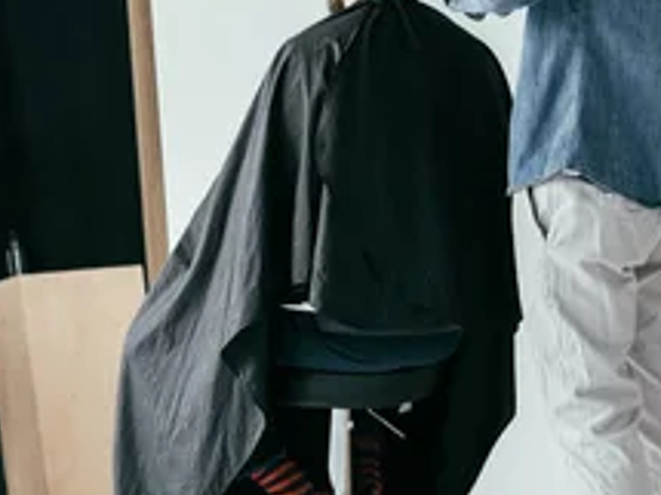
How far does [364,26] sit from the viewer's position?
4.02 metres

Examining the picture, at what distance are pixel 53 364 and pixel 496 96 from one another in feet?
3.99

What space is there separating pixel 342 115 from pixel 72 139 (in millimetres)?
1101

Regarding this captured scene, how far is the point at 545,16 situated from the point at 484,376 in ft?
2.30

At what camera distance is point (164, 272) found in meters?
4.25

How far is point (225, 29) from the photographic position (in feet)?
21.4

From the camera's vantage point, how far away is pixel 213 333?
4081 millimetres

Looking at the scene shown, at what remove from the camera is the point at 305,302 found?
4008 mm

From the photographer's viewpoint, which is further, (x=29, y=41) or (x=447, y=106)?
(x=29, y=41)

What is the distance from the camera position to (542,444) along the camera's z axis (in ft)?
19.2

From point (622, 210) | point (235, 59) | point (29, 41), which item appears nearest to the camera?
point (622, 210)

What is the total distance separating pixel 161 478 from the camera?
4.20m

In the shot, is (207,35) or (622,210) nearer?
(622,210)

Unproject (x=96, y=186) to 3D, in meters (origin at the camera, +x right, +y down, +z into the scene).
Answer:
(-0.47, -0.12, 4.96)

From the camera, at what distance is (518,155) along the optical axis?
12.6 ft

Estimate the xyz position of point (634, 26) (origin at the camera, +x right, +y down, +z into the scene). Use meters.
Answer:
(0.47, -0.34, 3.77)

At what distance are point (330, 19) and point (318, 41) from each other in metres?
0.06

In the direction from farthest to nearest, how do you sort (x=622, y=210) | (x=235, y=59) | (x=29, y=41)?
(x=235, y=59)
(x=29, y=41)
(x=622, y=210)

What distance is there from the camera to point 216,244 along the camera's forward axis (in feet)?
13.6

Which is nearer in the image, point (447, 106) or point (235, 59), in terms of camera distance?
point (447, 106)

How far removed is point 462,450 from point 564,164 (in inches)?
28.1

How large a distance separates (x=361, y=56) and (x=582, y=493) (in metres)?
0.79

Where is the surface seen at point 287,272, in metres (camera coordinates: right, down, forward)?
(-0.07, 0.04, 4.05)
